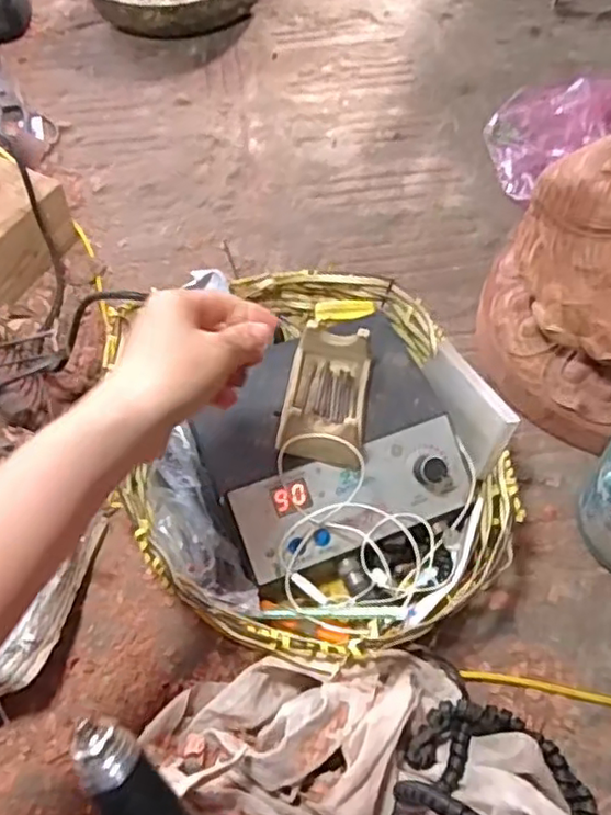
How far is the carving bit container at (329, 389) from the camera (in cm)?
51.6
